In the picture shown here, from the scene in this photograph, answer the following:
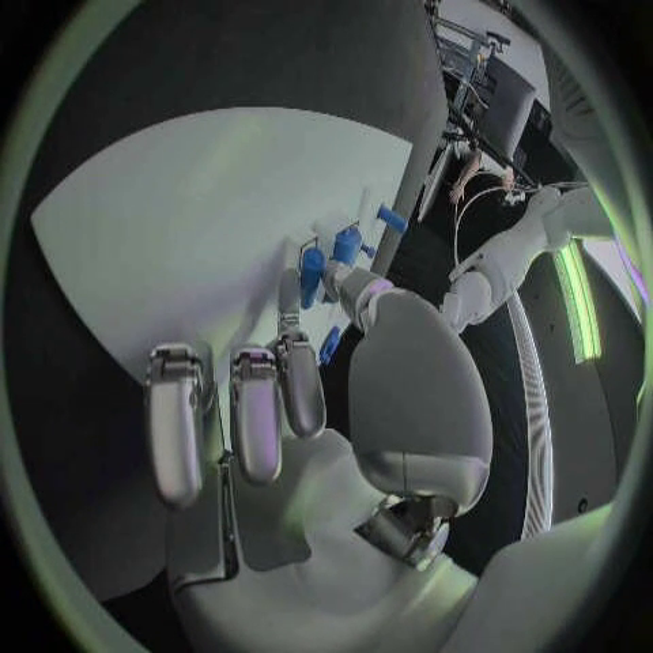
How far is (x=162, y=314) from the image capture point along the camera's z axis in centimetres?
6.5

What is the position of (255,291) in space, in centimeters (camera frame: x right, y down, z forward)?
(-4.4, -1.8, 11.5)

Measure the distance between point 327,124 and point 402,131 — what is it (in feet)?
0.545

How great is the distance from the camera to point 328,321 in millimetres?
298

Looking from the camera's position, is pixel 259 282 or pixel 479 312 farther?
pixel 479 312

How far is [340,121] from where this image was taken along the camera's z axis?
0.092m

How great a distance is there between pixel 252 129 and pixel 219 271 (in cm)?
5.7

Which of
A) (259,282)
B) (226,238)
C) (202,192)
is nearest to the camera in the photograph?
(202,192)

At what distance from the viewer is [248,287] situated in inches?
4.26

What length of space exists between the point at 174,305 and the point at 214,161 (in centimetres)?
5.4

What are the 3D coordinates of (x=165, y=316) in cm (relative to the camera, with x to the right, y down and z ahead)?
(-7.2, -0.4, 6.6)

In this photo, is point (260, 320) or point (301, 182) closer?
point (301, 182)

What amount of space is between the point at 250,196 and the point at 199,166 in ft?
0.097

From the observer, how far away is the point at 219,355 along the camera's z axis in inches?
4.45

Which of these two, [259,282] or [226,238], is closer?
[226,238]

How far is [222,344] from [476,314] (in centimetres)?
40.7

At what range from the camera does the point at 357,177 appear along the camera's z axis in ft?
0.473

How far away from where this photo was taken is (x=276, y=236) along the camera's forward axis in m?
0.106

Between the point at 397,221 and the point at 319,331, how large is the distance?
0.554ft

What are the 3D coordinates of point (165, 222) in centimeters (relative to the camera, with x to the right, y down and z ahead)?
(-5.9, -3.1, 4.9)

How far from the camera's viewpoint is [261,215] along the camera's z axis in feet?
0.292

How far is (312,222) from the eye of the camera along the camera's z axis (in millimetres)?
128

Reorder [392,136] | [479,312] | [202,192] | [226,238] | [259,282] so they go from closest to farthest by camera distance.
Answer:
[202,192] < [226,238] < [259,282] < [392,136] < [479,312]
